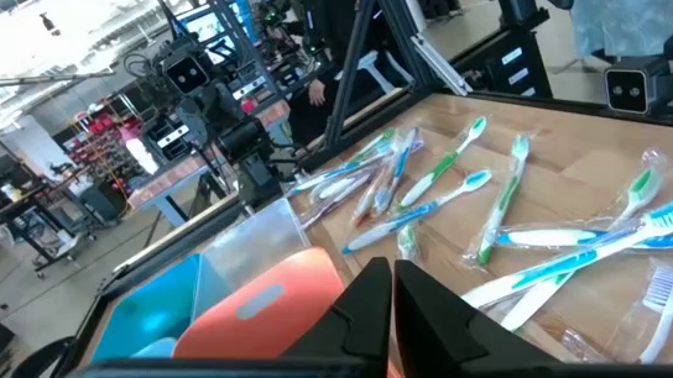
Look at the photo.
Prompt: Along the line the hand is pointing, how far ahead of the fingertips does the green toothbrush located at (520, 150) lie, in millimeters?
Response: 341

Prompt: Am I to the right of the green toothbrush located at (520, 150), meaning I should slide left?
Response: No.

